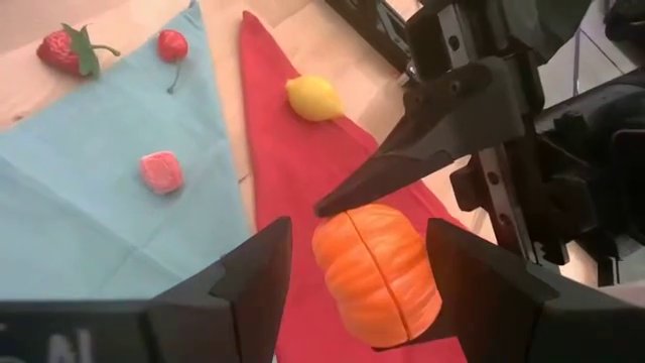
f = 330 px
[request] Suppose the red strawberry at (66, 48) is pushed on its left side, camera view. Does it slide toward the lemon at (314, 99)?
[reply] Yes.
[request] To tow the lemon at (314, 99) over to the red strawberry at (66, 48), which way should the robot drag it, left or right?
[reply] Left.
